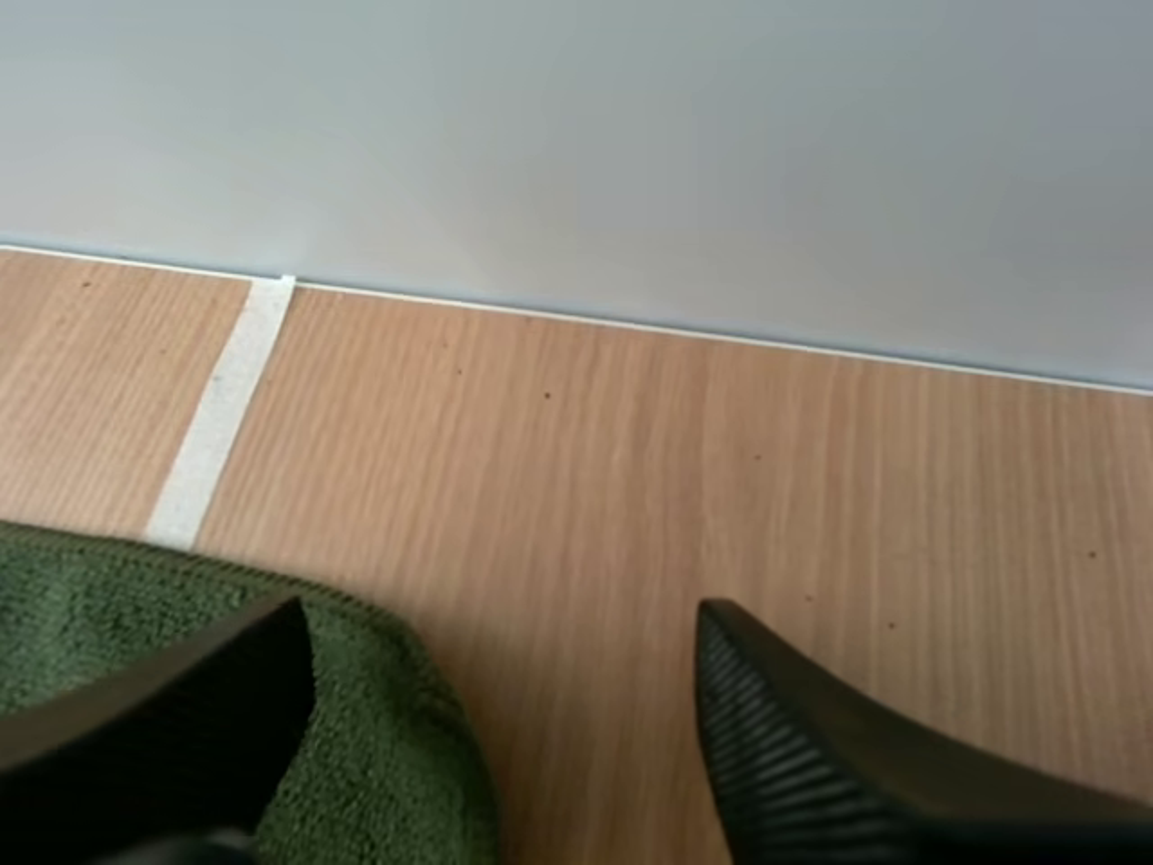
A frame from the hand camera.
How far back from the lens is the white tape strip? Answer in centimetres.
15.7 centimeters
Figure out the length of the white tape strip. Answer in centimetres.
6.6 centimeters
